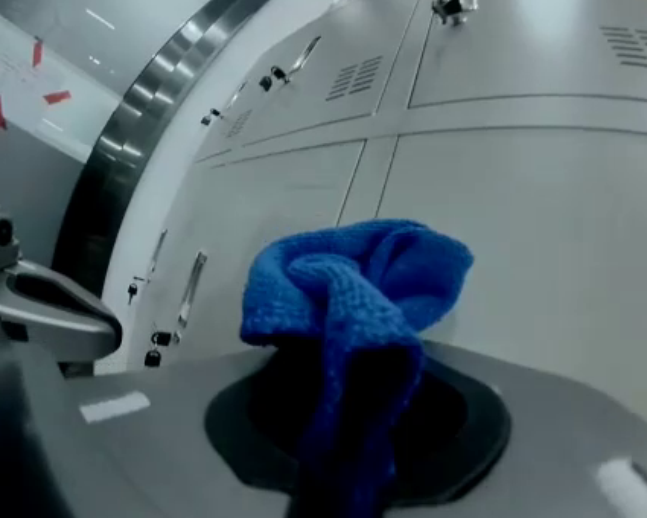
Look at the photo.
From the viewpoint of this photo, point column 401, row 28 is 0.191 meters away.
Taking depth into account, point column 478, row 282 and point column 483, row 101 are 0.128 meters apart.
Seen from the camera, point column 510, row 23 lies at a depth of 0.099 meters.
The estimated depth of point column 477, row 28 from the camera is 0.122 meters.
